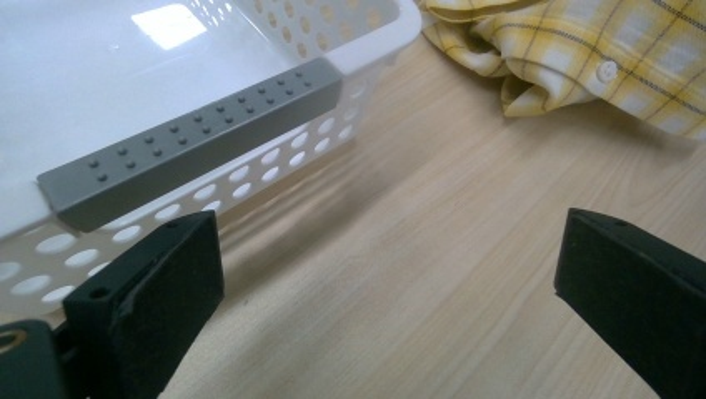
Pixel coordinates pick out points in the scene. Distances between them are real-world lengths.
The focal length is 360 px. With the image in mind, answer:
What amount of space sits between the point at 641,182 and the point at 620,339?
18.7cm

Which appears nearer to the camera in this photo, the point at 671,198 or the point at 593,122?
the point at 671,198

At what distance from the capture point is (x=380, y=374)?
0.142 m

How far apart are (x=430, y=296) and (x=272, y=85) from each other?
0.362 ft

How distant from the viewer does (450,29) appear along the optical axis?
0.768 feet

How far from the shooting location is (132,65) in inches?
7.52

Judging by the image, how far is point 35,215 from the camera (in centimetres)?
7.5

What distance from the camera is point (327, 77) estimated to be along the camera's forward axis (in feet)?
0.356

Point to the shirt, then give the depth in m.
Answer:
(581, 57), 0.179 m

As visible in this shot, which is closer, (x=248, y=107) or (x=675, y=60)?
(x=248, y=107)

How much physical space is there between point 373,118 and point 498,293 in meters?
0.111

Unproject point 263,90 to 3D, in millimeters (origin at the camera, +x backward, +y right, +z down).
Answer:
(-101, -25, -31)

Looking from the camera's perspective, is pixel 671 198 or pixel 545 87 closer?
pixel 545 87

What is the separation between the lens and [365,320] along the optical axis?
15.0 cm

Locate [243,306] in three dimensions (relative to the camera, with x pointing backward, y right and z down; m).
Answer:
(-0.145, -0.044, 0.043)

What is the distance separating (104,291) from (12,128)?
162 mm

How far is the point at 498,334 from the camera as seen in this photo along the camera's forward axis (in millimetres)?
157

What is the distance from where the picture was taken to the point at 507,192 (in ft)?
0.638
